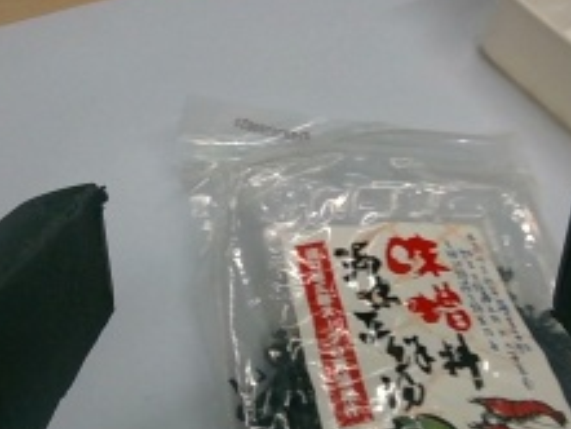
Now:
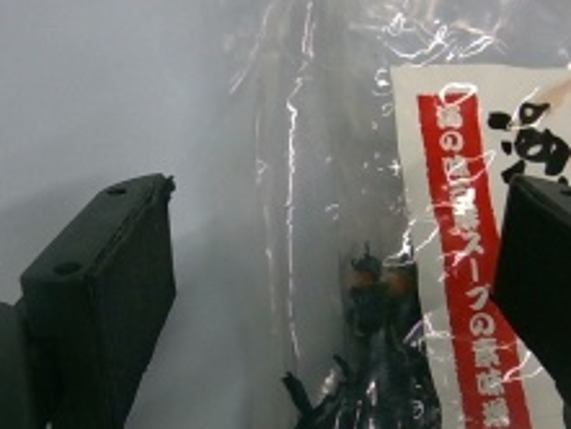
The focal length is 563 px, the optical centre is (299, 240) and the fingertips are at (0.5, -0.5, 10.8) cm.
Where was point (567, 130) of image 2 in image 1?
[379, 253]
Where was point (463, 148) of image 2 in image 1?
[321, 267]
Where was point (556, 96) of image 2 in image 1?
[371, 237]
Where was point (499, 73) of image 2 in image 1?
[340, 230]
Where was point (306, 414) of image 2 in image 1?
[242, 400]
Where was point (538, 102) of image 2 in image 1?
[361, 241]
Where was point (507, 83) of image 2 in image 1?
[345, 234]
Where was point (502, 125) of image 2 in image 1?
[342, 254]
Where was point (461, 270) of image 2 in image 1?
[323, 322]
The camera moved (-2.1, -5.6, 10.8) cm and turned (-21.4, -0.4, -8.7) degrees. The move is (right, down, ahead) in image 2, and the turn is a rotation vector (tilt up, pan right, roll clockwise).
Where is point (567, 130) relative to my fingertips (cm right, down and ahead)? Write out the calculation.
Match in image 1: (379, 253)
Lens distortion: small
Without the rotation = (379, 253) rotated by (21.4, 0.4, 8.7) degrees = (402, 49)
Disparity in x = 402 - 567 = -165 px
Pixels from centre = 402 - 299 = 103 px
Depth = (focal length × move right - pixels from centre × move ahead) / disparity = (563 × (-2.1) - 103 × 10.8) / (-165) = (-1182.3 - 1112.4) / (-165) = -2294.7 / (-165) = 13.9 cm
Right of the camera = (x - centre x) × depth / focal length = (567 - 299) × 13.9 / 563 = 6.6 cm
Down from the camera = (y - centre y) × depth / focal length = (130 - 240) × 13.9 / 563 = -2.7 cm
From the fingertips = (right, down, depth) - fingertips = (6.6, -2.7, 13.9) - (0.5, -0.5, 10.8) = (6.1, -2.2, 3.1) cm
Would the fingertips close on that exact spot? no
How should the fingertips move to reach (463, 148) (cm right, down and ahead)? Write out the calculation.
Match in image 1: (321, 267)
Lens distortion: small
Without the rotation = (321, 267) rotated by (21.4, 0.4, 8.7) degrees = (338, 54)
Disparity in x = 338 - 463 = -125 px
Pixels from centre = 338 - 299 = 39 px
Depth = (focal length × move right - pixels from centre × move ahead) / disparity = (563 × (-2.1) - 39 × 10.8) / (-125) = (-1182.3 - 421.2) / (-125) = -1603.5 / (-125) = 12.8 cm
Right of the camera = (x - centre x) × depth / focal length = (463 - 299) × 12.8 / 563 = 3.7 cm
Down from the camera = (y - centre y) × depth / focal length = (148 - 240) × 12.8 / 563 = -2.1 cm
From the fingertips = (right, down, depth) - fingertips = (3.7, -2.1, 12.8) - (0.5, -0.5, 10.8) = (3.2, -1.6, 2.0) cm
Would the fingertips close on that exact spot? no
